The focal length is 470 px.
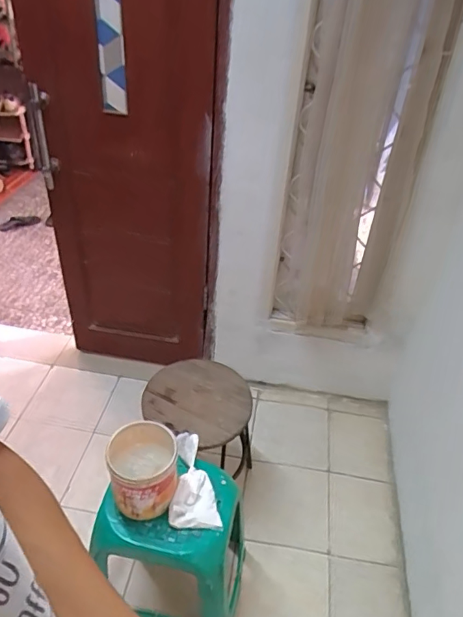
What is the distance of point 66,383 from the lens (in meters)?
2.054

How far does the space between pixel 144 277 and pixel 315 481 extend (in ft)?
3.330

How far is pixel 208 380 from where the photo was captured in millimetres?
1442

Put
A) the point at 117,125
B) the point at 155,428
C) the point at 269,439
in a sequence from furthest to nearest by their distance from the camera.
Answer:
the point at 269,439
the point at 117,125
the point at 155,428

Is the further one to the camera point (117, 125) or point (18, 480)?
point (117, 125)

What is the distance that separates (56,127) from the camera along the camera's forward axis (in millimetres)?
1680

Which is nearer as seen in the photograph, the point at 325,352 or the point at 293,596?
the point at 293,596

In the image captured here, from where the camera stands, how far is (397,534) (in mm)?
1571

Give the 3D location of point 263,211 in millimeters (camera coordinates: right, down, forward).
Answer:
(114, -342, 1668)

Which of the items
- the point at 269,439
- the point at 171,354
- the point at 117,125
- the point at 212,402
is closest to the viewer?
the point at 212,402

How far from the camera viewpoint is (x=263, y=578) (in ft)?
4.816

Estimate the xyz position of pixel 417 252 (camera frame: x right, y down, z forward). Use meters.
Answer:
(0.620, -0.186, 1.566)

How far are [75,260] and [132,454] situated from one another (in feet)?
3.555

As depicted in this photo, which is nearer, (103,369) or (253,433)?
(253,433)

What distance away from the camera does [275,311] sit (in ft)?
5.923

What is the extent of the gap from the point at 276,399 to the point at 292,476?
13.43 inches

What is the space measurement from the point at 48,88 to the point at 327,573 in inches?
71.38

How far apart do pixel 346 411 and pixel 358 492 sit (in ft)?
1.117

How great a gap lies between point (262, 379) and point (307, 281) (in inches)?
20.57

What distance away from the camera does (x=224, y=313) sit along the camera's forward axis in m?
1.879

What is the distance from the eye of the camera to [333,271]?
1.659m

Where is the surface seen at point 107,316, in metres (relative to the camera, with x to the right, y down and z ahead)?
(-0.524, 0.033, 2.007)

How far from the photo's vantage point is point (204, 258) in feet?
5.934
